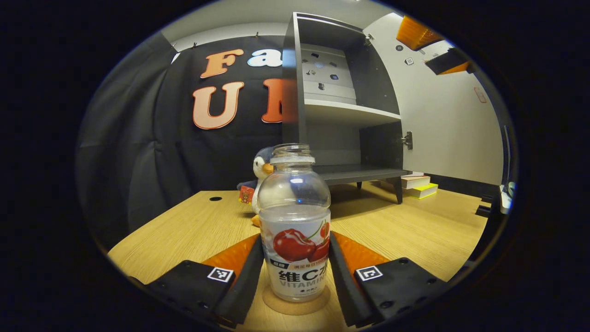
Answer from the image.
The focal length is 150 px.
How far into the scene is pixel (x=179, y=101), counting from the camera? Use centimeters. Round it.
57 centimeters.
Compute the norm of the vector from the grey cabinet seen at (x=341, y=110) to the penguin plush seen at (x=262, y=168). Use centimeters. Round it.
26 centimeters.
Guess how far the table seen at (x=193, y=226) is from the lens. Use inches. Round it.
12 inches.
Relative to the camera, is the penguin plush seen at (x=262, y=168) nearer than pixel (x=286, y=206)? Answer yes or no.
No.
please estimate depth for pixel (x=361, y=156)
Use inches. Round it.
24 inches.
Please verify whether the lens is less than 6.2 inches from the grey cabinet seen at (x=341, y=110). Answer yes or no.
No.
